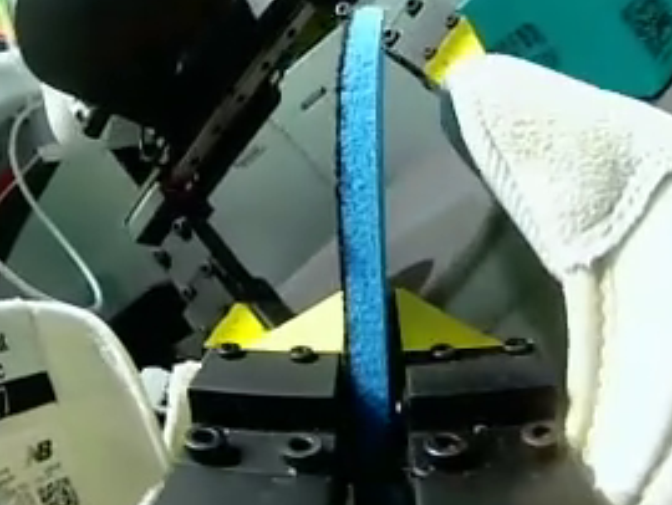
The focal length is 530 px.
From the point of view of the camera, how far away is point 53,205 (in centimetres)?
257.0

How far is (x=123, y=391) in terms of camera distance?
116mm

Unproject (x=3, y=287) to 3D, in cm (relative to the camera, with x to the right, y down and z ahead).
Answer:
(-189.1, 32.7, 262.6)

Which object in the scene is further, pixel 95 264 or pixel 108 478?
pixel 95 264

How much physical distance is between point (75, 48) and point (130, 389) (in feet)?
0.353

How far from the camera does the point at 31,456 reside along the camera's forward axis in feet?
0.334

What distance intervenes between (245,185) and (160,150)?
7.957 feet

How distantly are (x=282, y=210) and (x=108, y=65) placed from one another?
2.450 m

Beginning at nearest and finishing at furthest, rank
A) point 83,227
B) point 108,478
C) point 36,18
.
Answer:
1. point 108,478
2. point 36,18
3. point 83,227

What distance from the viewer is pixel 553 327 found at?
23.6 cm

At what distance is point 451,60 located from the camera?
134 mm

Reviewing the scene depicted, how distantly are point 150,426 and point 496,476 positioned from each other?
0.081m

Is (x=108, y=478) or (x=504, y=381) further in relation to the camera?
(x=108, y=478)

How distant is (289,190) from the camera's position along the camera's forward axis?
2.570 meters

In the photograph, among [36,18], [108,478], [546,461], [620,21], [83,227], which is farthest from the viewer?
[83,227]

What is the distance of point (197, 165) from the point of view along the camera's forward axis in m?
0.190

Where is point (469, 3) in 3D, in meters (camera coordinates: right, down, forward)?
(0.121, -0.220, 0.425)

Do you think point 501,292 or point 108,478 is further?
point 501,292

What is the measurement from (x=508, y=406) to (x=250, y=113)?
14.5cm

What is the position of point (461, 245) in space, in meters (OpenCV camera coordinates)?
(0.101, -0.004, 0.422)

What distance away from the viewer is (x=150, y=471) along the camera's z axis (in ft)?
0.386

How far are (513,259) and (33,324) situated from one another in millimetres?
283

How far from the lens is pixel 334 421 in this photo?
0.086 meters
